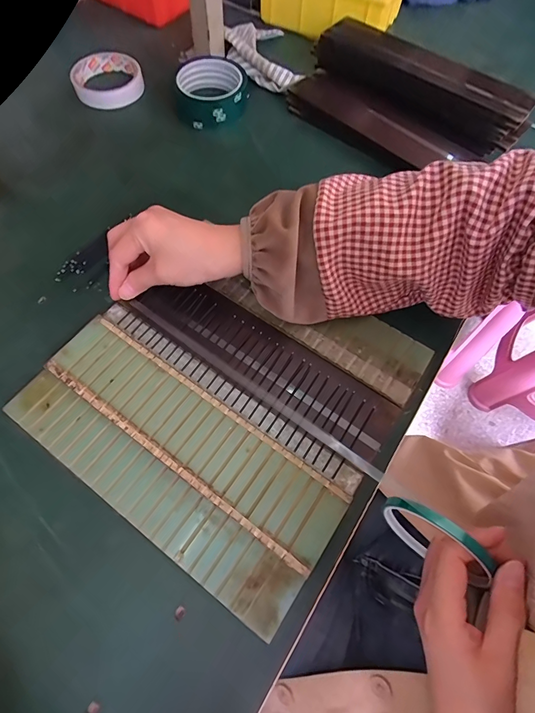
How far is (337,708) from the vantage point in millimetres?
321

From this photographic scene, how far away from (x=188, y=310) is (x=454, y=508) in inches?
12.83

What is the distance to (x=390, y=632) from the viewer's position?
324 millimetres

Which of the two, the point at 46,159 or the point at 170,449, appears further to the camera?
the point at 46,159

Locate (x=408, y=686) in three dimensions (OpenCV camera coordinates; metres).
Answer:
(0.117, 0.273, 0.296)

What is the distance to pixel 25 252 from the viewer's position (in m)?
0.36

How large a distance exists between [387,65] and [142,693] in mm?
631

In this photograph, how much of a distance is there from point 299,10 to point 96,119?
32.4 cm

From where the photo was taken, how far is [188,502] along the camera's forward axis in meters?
0.27

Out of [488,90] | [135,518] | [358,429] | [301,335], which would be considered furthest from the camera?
[488,90]

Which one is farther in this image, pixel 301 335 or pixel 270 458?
pixel 301 335

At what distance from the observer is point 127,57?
1.545 feet

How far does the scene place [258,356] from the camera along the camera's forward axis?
316mm

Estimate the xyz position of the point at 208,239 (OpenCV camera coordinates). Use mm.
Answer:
(-48, -95, 291)

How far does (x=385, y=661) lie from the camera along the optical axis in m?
0.31

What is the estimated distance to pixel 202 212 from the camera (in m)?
0.39

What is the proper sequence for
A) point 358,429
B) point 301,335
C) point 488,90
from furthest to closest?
point 488,90 → point 301,335 → point 358,429

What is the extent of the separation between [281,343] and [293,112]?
32.8 cm

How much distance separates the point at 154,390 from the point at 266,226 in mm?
161

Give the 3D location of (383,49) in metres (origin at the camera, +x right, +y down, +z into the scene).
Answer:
(0.139, -0.368, 0.429)

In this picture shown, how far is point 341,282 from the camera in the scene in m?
0.29

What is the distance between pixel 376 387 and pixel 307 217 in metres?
0.15

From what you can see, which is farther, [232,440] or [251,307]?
[251,307]
